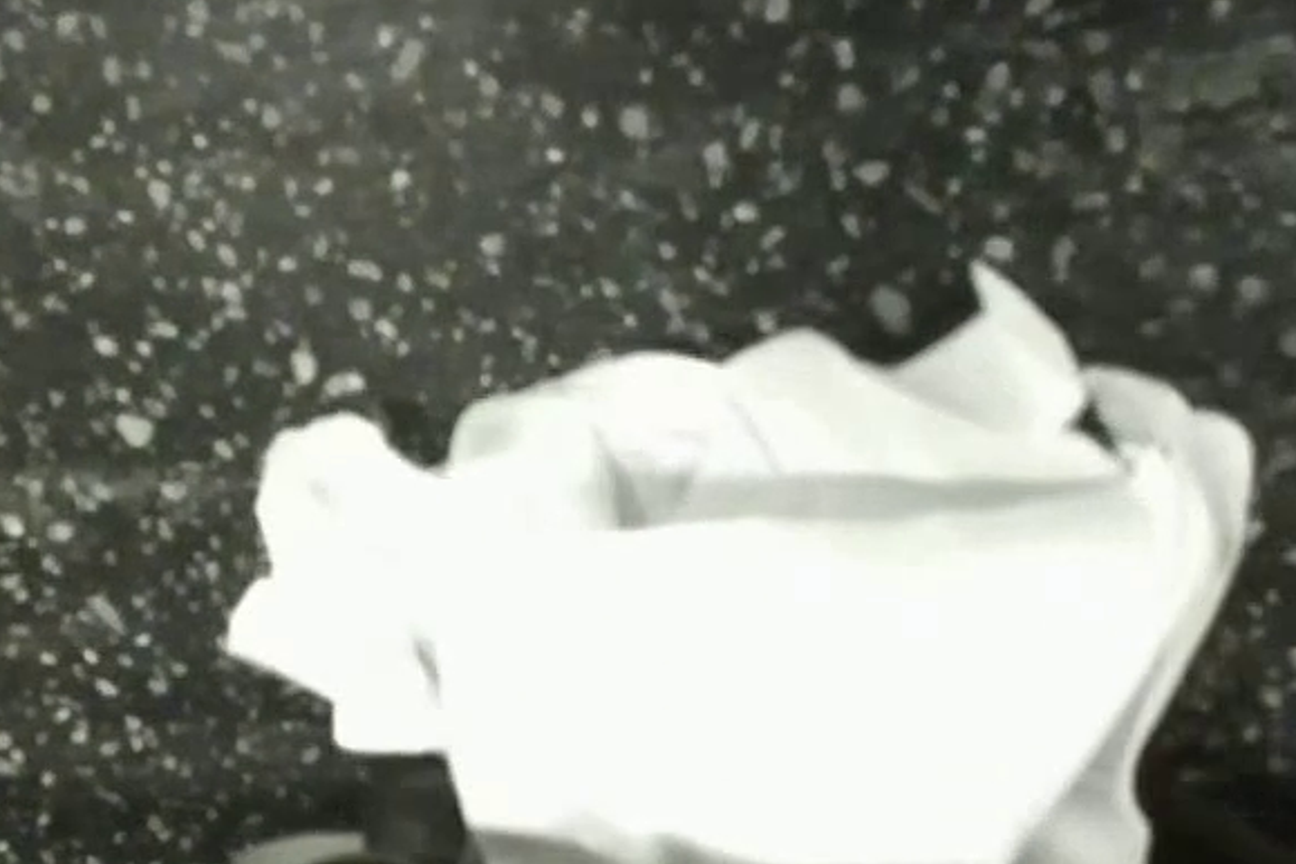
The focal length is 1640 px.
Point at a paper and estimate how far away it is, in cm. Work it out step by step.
Pixel: (768, 612)
Edges: (260, 520), (1132, 784)
Size in pixels = √((1132 − 260)² + (784 − 520)²) = 911 px
Actual size ≈ 8.1 cm
Depth = focal length × actual size ÷ size in pixels = 1640 × 8.1 ÷ 911 = 14.6 cm
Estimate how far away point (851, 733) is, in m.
0.135
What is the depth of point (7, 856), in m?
0.196
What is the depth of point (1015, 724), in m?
0.133
